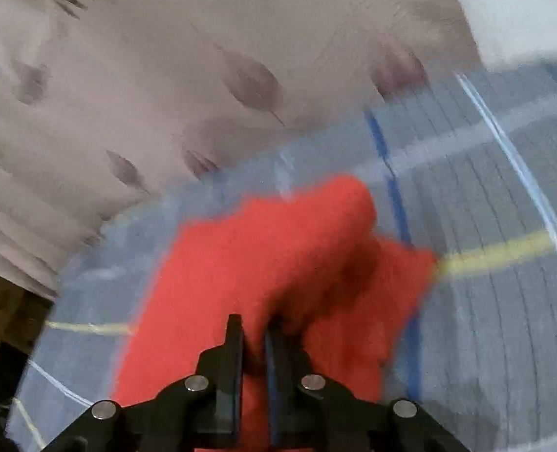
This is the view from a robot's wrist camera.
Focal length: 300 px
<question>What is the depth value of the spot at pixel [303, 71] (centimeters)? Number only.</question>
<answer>27</answer>
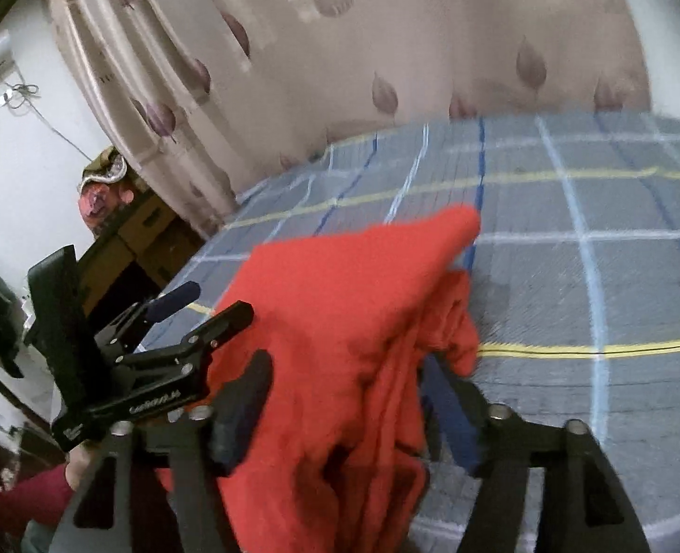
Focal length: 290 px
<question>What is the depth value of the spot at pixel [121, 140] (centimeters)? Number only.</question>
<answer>78</answer>
